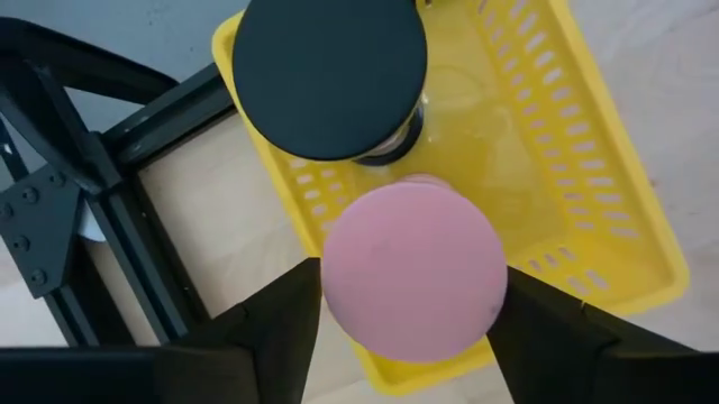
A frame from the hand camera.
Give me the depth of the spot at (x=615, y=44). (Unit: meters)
About 0.156 m.
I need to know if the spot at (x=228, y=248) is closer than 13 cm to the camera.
No.
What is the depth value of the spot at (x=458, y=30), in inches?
About 6.5 in.
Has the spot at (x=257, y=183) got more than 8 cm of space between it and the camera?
Yes.
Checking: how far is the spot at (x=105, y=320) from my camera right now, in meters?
About 0.204 m.
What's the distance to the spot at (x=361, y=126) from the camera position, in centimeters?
About 7.6 cm.
